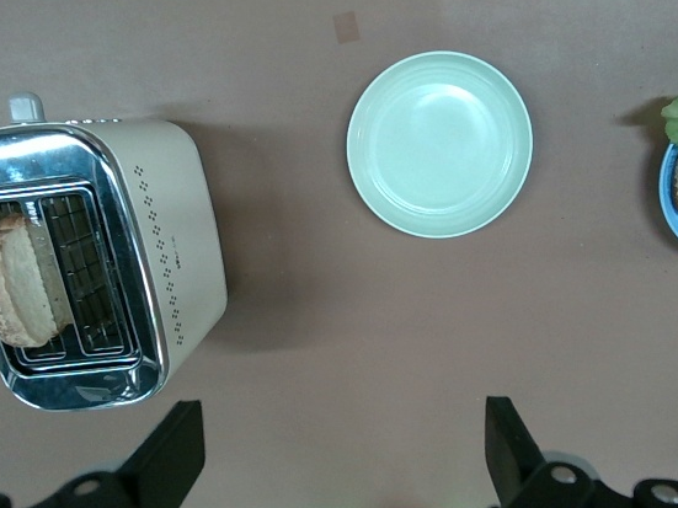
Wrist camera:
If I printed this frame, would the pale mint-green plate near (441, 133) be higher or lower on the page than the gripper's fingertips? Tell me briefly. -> The pale mint-green plate near (441, 133) is higher in the frame.
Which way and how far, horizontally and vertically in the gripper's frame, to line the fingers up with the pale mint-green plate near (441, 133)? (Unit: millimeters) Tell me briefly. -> Move 79 mm right and 134 mm up.
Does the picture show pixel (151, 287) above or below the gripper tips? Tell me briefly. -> Pixel (151, 287) appears above the gripper tips in the picture.
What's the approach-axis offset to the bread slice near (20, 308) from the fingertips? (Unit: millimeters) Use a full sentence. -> The axial distance from the jaws to the bread slice near (20, 308) is 192 mm.
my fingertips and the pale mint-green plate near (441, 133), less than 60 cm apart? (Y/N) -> Y.
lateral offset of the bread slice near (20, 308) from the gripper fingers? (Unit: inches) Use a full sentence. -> The lateral shift required before the jaws line up with the bread slice near (20, 308) is 10 in left.
